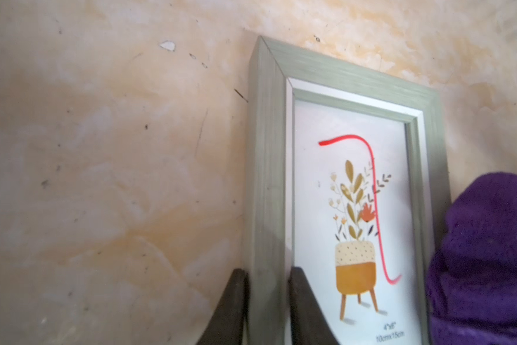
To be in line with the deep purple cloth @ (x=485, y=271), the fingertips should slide 109 mm to the right.
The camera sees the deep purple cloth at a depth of 96 mm.
